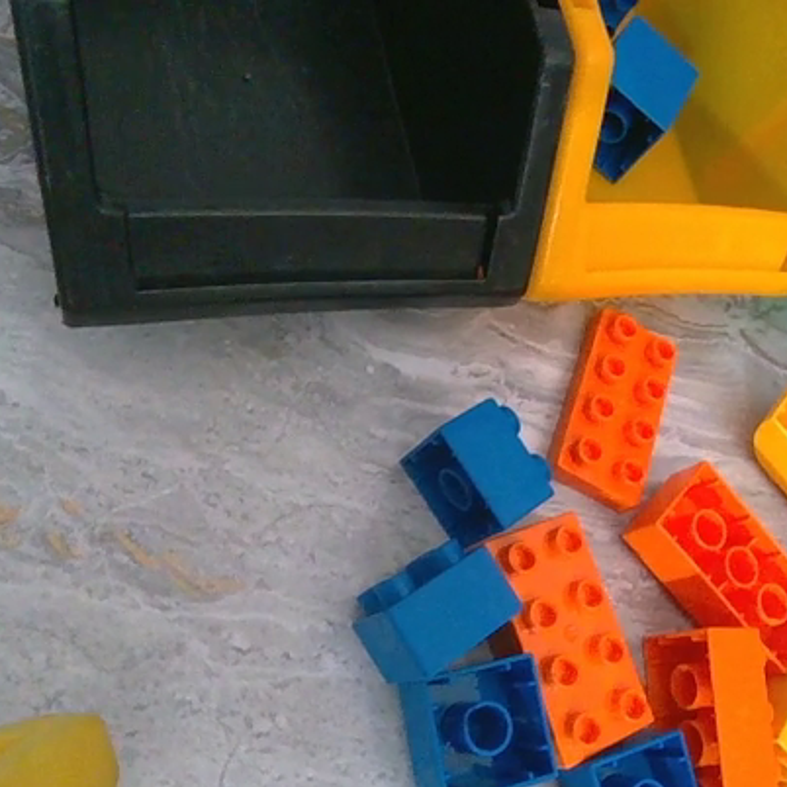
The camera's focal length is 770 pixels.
Would lifting the yellow-orange bin at pixel (660, 226) straight up in the picture leave it on the left side of the image? No
Suppose the image is cut down the middle and the two halves trade places. Would the part of the yellow-orange bin at pixel (660, 226) then sit in the right-hand half? No
